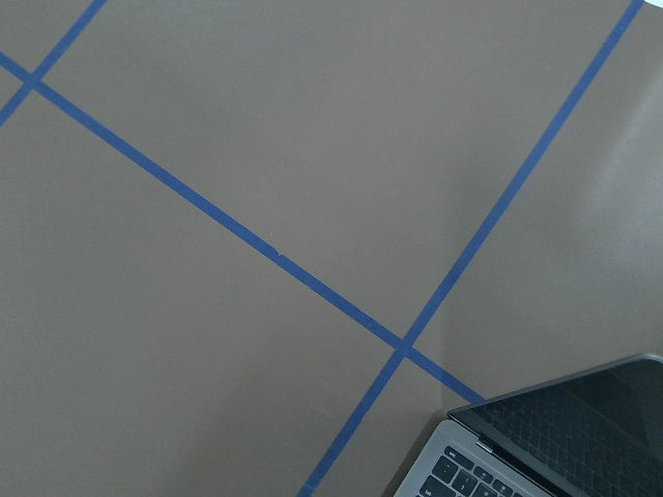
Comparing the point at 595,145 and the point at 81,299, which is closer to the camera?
the point at 81,299

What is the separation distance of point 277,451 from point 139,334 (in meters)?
0.151

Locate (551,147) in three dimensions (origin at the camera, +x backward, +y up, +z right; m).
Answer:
(-0.433, 0.093, 0.198)

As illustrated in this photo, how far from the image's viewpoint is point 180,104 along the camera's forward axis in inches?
16.83

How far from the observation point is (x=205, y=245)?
415 millimetres

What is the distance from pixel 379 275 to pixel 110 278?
23.0cm

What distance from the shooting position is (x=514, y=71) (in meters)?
0.440

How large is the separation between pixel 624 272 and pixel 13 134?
0.551 m

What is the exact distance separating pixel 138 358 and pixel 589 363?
1.263 feet

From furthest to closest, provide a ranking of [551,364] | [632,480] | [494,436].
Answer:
[551,364] > [494,436] > [632,480]

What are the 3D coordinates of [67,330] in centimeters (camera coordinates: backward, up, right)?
(-40.4, -6.8, -22.2)

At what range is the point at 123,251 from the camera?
41.2 cm

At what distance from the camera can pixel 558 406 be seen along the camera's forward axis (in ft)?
0.972

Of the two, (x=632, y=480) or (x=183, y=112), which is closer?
(x=632, y=480)

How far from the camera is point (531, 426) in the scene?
1.108 feet

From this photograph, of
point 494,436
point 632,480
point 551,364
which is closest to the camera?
point 632,480

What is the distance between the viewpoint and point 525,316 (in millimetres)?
417

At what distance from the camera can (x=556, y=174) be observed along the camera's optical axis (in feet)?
1.414

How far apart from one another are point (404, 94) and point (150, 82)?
8.96 inches

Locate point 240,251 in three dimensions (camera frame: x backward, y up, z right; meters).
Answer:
(-0.415, 0.000, -0.078)

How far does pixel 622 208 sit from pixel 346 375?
0.287m

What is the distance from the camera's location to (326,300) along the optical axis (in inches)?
16.25

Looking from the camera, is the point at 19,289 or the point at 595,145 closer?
the point at 19,289
